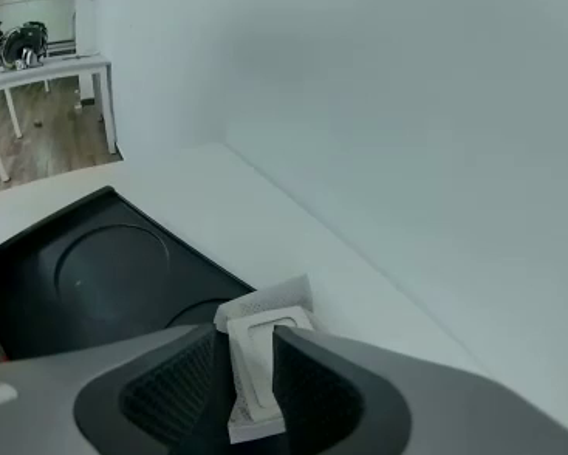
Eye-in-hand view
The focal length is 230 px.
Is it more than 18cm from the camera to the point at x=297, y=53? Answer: yep
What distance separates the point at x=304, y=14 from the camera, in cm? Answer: The depth is 24.8cm.
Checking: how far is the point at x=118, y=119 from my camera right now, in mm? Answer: I'd estimate 1321mm.
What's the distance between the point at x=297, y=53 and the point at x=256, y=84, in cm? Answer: My estimate is 9.9cm.
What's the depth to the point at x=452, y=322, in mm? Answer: The depth is 256mm.
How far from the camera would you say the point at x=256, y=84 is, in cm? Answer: About 35.2cm from the camera.
